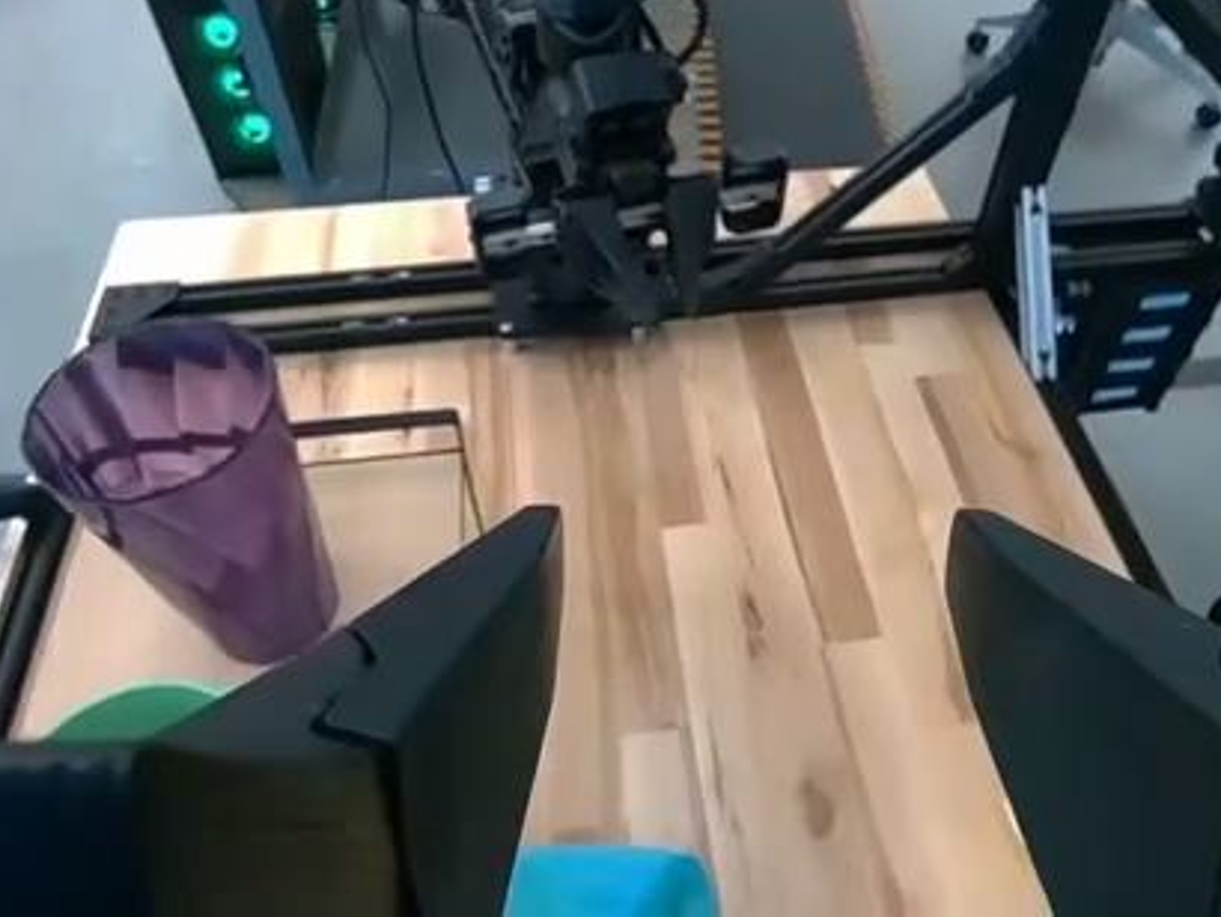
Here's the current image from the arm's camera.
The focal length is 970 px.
the purple tumbler at [159, 442] max extent (millimetres): 147
width of the purple tumbler at [159, 442] (millimetres): 85
the purple tumbler at [159, 442] depth (from camera) (millimetres): 390
